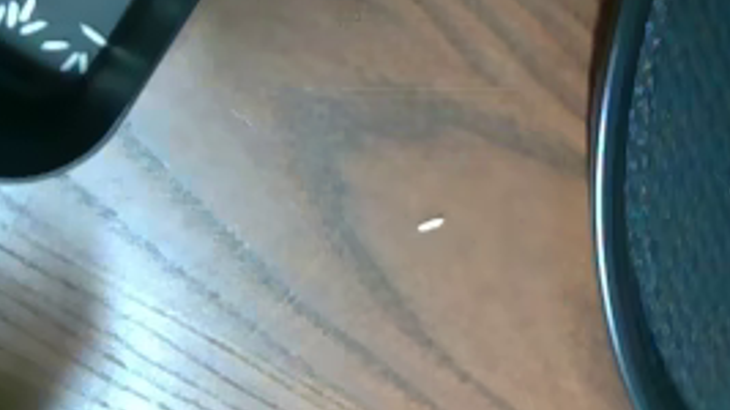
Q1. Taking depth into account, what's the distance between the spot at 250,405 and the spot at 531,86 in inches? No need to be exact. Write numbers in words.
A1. Five inches.

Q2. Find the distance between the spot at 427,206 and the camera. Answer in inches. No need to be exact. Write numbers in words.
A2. Nine inches.

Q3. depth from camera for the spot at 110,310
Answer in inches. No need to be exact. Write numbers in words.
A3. Nine inches.

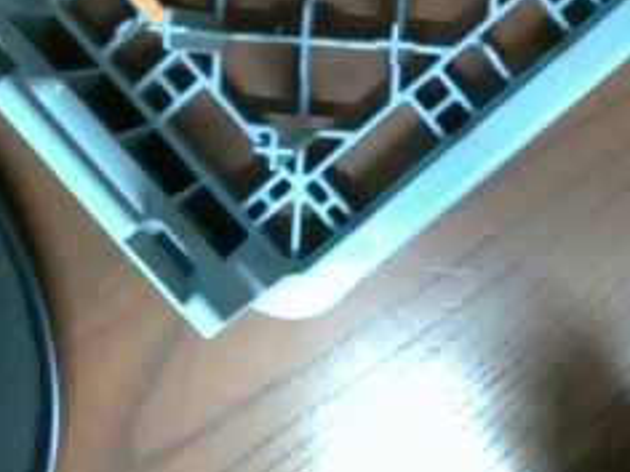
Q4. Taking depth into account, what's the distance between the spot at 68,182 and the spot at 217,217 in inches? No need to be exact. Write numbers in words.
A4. Three inches.

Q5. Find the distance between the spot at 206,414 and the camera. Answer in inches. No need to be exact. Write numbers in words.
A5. Sixteen inches.

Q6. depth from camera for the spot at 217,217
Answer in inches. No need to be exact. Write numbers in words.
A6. Fourteen inches.

